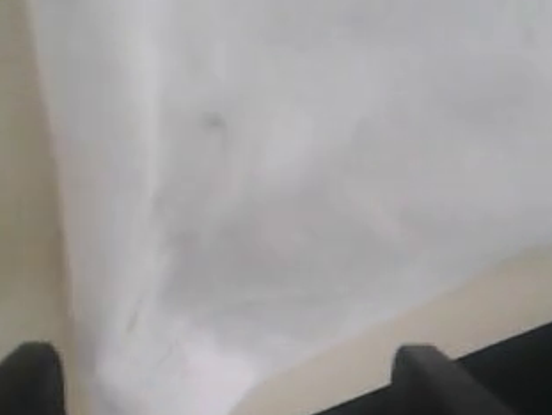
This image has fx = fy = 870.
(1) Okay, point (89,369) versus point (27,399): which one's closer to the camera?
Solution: Point (27,399).
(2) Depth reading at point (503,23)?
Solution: ~13.0 centimeters.
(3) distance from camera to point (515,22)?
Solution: ~13.1 centimeters.
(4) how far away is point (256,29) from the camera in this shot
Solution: ~11.2 centimeters.
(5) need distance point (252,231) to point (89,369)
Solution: ~3.2 centimeters.
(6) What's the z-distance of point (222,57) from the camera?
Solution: ~11.2 centimeters.
